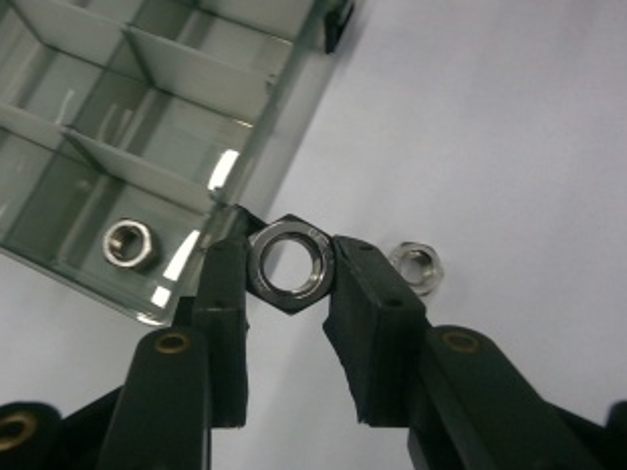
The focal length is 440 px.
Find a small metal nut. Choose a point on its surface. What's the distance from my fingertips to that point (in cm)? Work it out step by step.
Where the fingertips would meet: at (291, 271), depth ≈ 11.4 cm
Small metal nut: at (416, 255), depth ≈ 18.1 cm
Ahead = object depth - fingertip depth = 18.1 - 11.4 = 6.7 cm
Right of the fingertips ≈ 5.8 cm
Down from the fingertips ≈ -0.2 cm
Straight-line distance = √(ahead² + right² + down²) = √(6.7² + 5.8² + (-0.2)²) = 8.9 cm
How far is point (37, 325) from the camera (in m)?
0.19
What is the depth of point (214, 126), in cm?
20.5
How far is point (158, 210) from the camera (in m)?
0.20
